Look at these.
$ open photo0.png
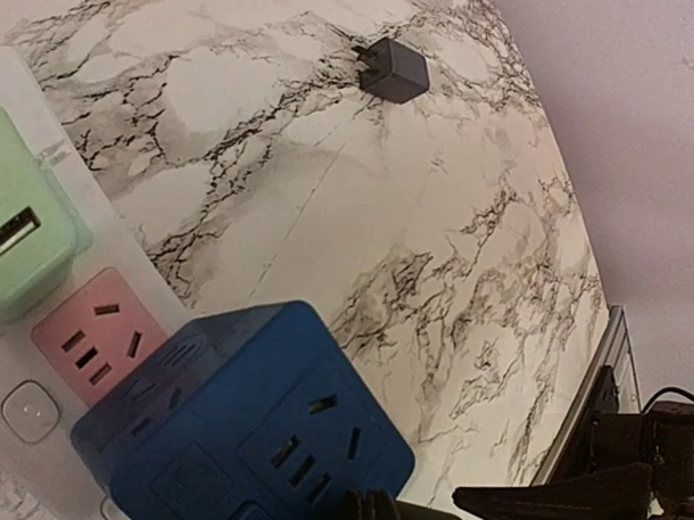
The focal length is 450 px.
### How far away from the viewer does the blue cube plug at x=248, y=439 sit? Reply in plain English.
From the viewpoint of this photo, the blue cube plug at x=248, y=439 is 82 mm away.

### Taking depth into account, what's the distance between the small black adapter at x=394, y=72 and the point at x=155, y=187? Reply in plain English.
Measured in 3D, the distance from the small black adapter at x=394, y=72 to the point at x=155, y=187 is 147 mm.

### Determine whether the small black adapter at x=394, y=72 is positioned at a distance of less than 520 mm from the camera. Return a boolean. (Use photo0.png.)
true

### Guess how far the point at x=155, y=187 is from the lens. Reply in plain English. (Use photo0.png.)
From where the picture was taken, the point at x=155, y=187 is about 167 mm away.

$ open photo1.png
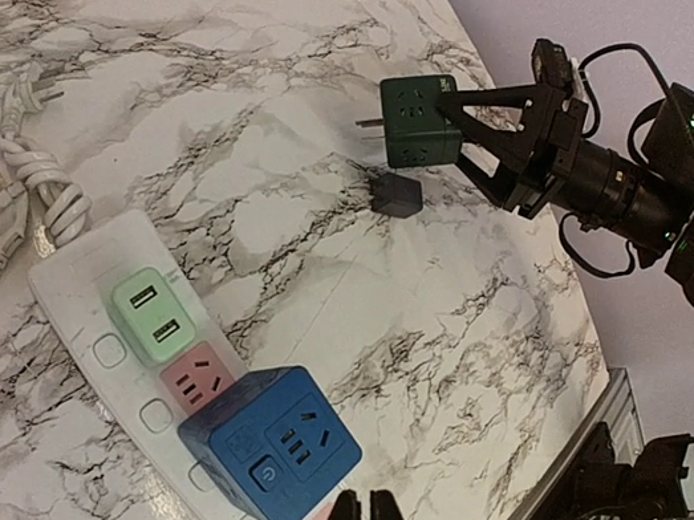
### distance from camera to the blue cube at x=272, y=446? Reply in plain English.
The depth at the blue cube at x=272, y=446 is 183 mm.

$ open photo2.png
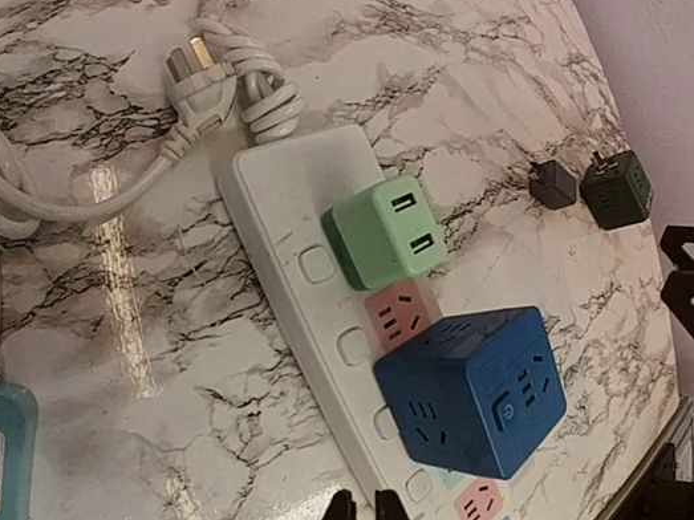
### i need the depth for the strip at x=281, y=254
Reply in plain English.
Looking through the camera, the strip at x=281, y=254 is about 194 mm away.

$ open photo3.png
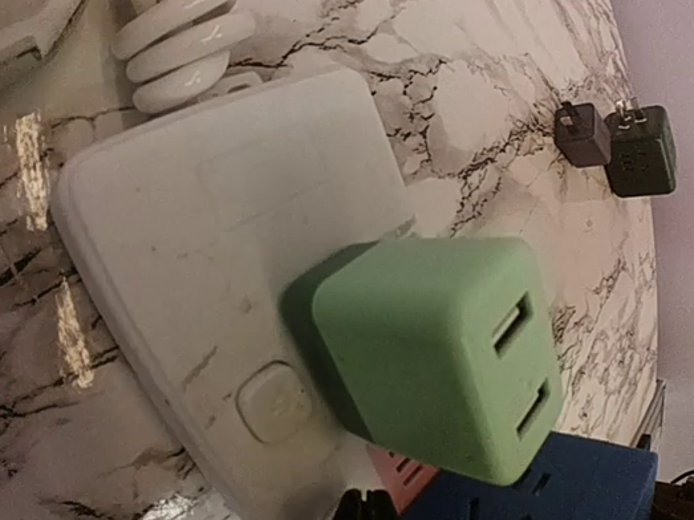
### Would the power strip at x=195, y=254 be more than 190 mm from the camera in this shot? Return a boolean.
false

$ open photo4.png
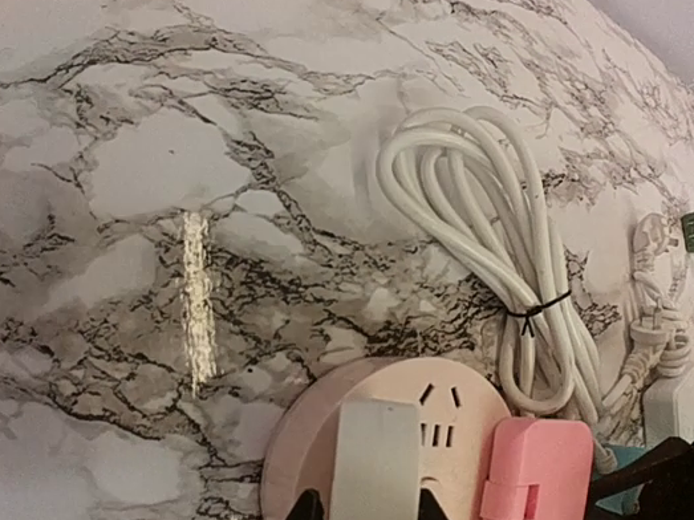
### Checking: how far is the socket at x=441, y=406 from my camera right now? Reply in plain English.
The socket at x=441, y=406 has a depth from the camera of 147 mm.

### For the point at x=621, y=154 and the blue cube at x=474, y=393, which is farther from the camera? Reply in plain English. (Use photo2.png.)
Checking the point at x=621, y=154 against the blue cube at x=474, y=393, the farther from the camera turns out to be the point at x=621, y=154.

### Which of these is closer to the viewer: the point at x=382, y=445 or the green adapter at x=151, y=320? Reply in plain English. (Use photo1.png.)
Comparing the point at x=382, y=445 and the green adapter at x=151, y=320, the smaller distance from the camera belongs to the green adapter at x=151, y=320.

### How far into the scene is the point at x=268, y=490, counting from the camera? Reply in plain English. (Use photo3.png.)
The point at x=268, y=490 is at a depth of 87 mm.

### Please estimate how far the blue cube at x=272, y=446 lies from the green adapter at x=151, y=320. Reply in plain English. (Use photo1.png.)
As the crow flies, the blue cube at x=272, y=446 to the green adapter at x=151, y=320 is 76 mm.

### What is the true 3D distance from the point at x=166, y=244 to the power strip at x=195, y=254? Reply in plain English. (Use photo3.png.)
The segment joining the point at x=166, y=244 and the power strip at x=195, y=254 has a length of 6 mm.

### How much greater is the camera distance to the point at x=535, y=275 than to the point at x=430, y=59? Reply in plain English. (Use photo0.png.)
From the viewpoint, the point at x=535, y=275 is farther than the point at x=430, y=59 by approximately 49 mm.

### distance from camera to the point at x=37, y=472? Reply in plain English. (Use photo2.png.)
The z-distance from the camera to the point at x=37, y=472 is 146 mm.

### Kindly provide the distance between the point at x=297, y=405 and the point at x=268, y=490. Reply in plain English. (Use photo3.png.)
Taking depth into account, the point at x=297, y=405 and the point at x=268, y=490 are 20 mm apart.

